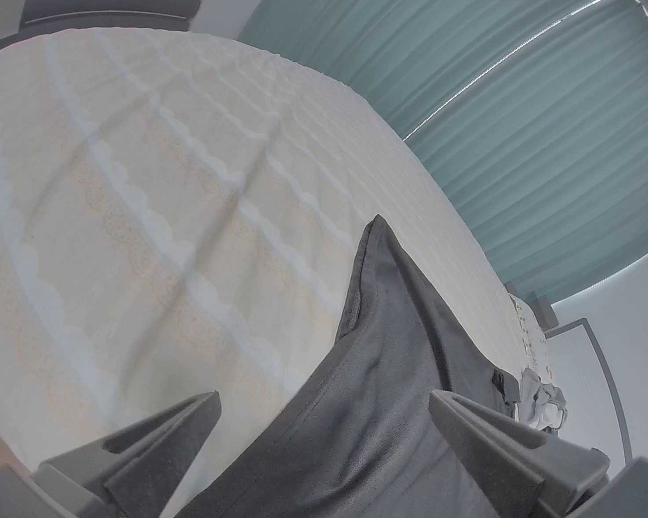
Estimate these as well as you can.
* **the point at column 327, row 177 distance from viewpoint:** 0.292 metres
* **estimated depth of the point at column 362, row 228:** 0.283 metres
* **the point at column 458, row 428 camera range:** 0.059 metres
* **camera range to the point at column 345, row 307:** 0.192 metres
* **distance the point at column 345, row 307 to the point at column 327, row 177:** 0.179 metres
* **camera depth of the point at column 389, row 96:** 1.294 metres
